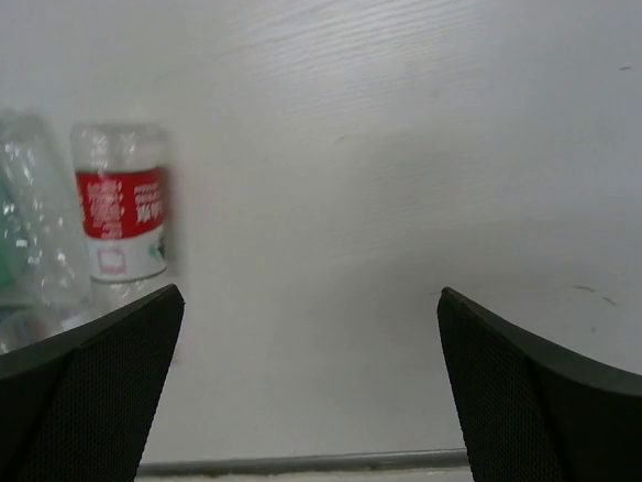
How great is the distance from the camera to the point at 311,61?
0.33 meters

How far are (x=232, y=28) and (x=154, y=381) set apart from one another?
0.975 feet

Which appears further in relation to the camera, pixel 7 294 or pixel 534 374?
pixel 7 294

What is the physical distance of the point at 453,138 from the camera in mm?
324

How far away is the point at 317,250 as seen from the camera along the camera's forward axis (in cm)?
37.2

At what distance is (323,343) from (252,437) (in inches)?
5.48

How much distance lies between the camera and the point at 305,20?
325 mm

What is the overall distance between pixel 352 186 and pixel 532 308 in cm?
17.7

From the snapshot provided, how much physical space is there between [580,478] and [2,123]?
0.51 m

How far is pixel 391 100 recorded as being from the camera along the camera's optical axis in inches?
12.87

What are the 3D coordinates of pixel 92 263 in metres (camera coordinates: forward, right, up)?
(0.355, -0.188, -0.019)

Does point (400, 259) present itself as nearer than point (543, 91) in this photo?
No

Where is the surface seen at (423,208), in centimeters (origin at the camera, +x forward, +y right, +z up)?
(34.3, 8.2, 2.6)

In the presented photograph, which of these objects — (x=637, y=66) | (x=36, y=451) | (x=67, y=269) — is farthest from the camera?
(x=67, y=269)

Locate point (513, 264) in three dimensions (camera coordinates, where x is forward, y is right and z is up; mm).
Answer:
(339, 154, -19)

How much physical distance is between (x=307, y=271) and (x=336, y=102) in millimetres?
143

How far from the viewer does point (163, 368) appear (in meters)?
0.14

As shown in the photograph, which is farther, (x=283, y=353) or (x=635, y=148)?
(x=283, y=353)

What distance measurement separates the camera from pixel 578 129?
0.30 m

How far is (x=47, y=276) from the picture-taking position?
0.44 m

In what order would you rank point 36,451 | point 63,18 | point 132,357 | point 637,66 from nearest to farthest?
point 36,451 → point 132,357 → point 637,66 → point 63,18

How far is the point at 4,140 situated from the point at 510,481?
49.2 centimetres

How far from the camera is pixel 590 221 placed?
318mm
